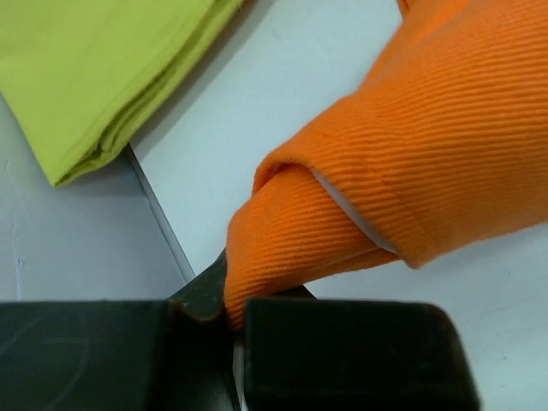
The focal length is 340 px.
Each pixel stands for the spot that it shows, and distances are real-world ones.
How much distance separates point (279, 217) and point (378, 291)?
197mm

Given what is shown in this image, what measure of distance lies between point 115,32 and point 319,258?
0.33 m

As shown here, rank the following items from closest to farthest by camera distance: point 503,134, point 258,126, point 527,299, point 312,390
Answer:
1. point 312,390
2. point 503,134
3. point 527,299
4. point 258,126

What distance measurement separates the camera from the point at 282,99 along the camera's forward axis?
0.29m

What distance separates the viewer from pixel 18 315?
0.03 meters

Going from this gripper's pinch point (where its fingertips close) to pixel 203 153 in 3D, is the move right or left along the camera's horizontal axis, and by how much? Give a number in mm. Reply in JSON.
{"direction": "left", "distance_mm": 60}

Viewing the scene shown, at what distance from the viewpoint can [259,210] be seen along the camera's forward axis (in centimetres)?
9.5

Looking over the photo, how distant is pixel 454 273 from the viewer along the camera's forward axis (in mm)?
227

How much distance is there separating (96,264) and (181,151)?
0.15m

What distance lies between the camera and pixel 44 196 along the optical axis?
0.35 metres

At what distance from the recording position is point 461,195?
0.08 meters

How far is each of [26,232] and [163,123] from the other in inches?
6.80

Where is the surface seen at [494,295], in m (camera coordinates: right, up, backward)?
(0.147, -0.056, -0.215)

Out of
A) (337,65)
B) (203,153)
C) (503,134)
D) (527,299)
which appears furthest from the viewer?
(203,153)

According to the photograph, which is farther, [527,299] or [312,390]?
[527,299]

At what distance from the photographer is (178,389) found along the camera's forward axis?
0.154ft

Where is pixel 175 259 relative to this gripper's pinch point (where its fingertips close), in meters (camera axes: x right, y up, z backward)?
(-0.111, -0.048, -0.277)

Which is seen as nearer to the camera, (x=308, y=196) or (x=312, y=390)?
(x=312, y=390)

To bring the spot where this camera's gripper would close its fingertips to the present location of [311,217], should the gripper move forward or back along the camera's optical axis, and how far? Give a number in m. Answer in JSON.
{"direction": "back", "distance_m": 0.066}

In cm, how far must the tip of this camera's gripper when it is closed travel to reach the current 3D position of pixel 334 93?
16.7

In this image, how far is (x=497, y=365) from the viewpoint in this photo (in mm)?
217

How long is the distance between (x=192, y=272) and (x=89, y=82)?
0.23 metres

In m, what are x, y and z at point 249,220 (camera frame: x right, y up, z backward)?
(-0.005, -0.003, -0.096)

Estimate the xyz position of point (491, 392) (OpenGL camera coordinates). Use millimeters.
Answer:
(148, -121, -219)

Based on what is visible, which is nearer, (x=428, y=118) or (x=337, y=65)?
(x=428, y=118)

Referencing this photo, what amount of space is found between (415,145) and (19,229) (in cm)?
35.4

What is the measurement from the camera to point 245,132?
31.3cm
